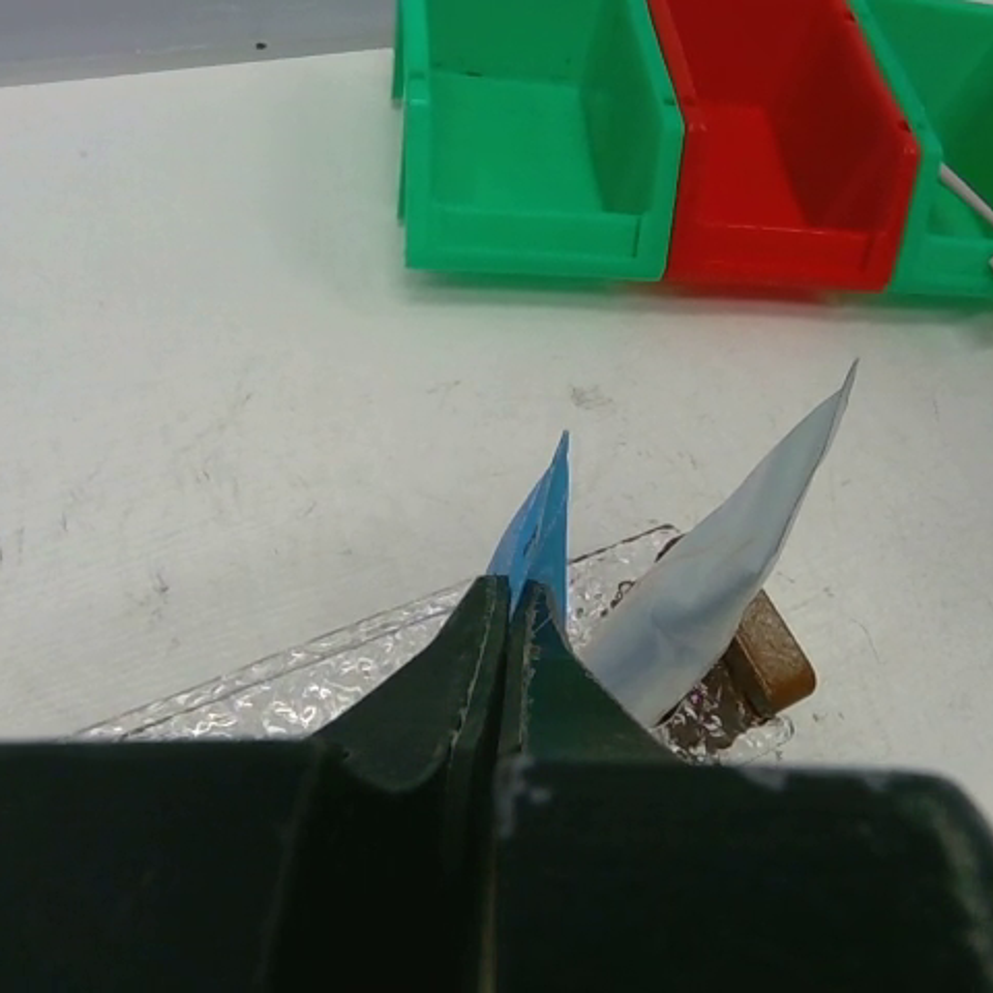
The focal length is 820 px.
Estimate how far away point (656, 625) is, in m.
0.19
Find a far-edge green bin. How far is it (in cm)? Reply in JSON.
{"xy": [540, 129], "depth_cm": 45.2}
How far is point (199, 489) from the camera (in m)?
0.31
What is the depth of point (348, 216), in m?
0.40
